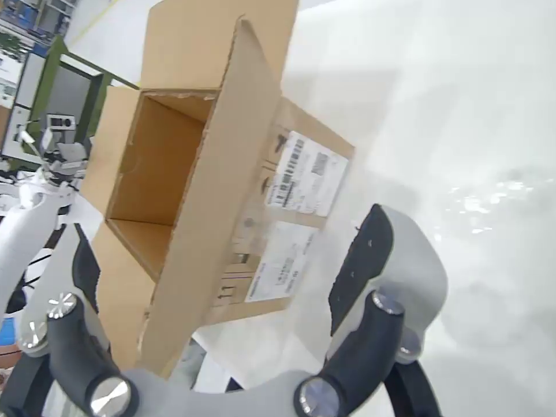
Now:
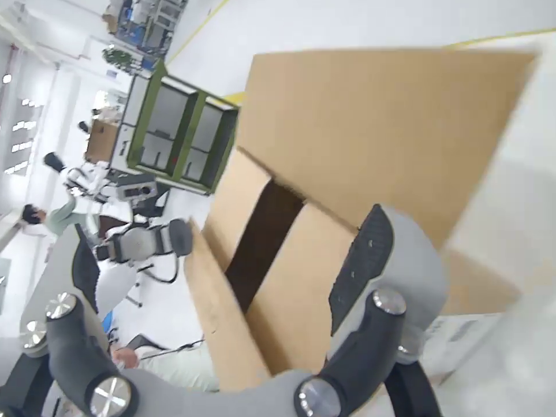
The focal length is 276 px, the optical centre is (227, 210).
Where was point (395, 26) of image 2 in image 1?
hidden
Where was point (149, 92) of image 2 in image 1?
[46, 72]
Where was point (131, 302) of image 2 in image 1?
hidden
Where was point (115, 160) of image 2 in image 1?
[8, 147]
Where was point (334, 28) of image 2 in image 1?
hidden
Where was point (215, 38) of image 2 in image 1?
[118, 25]
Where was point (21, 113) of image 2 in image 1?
out of view
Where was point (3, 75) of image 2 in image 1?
out of view
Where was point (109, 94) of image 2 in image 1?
out of view
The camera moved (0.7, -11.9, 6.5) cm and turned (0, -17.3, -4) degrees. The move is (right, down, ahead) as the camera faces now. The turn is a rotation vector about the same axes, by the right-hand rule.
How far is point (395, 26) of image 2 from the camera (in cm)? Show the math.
In image 1: hidden, so can't triangulate
Depth by eye ~ 107.0 cm
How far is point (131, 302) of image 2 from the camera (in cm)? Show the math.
In image 1: hidden, so can't triangulate
Depth by eye ~ 349.9 cm
